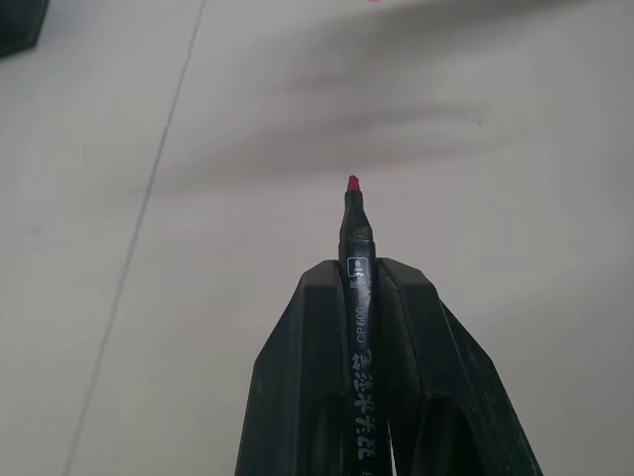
Question: Which is at less depth: the point at 399,411 or the black marker near 355,272? Reply in plain English.
Answer: From the camera's viewpoint, the closer of the point at 399,411 and the black marker near 355,272 is the point at 399,411.

Question: Where along the depth axis is the point at 391,446, counting from the camera? Roughly is fine. Reply in plain English.
Answer: The z-distance from the camera to the point at 391,446 is 7 centimetres.

Question: I want to know how far the point at 391,446 is from the black marker near 355,272. Roughly is fine. Reply in plain English.
Answer: The segment joining the point at 391,446 and the black marker near 355,272 has a length of 3 centimetres.

Question: Depth to the point at 106,362, please. Roughly is fine. Reply in plain English.
Answer: The camera is separated from the point at 106,362 by 24 centimetres.

